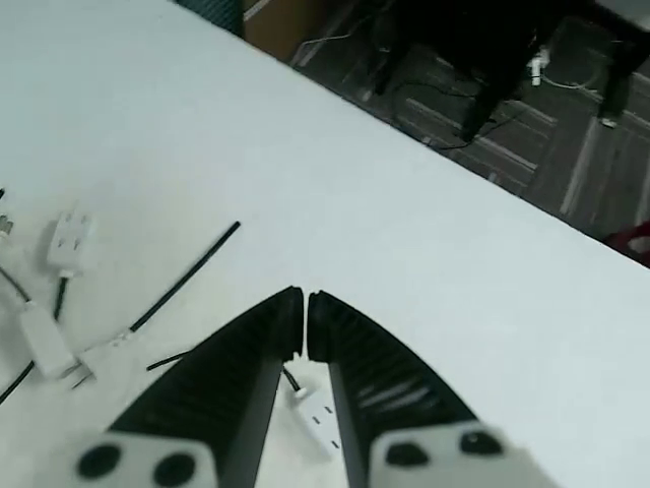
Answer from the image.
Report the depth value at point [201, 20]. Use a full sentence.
Measured from the camera, point [201, 20] is 55.6 cm away.
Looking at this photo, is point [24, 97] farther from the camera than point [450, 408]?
yes
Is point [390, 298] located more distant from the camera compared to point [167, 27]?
no
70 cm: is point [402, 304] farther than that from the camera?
no
